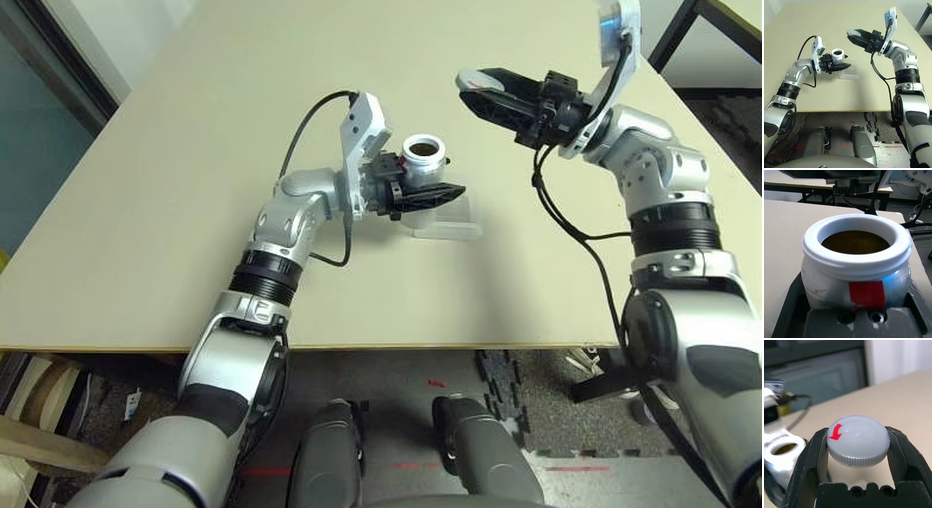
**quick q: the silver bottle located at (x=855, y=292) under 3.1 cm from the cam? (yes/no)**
No.

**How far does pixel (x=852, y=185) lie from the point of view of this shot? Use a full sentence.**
The distance from the camera to pixel (x=852, y=185) comes out to 18.2 cm.

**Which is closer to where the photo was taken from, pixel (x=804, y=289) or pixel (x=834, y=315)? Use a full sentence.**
Of pixel (x=834, y=315) and pixel (x=804, y=289), the one nearer the lens is pixel (x=834, y=315).

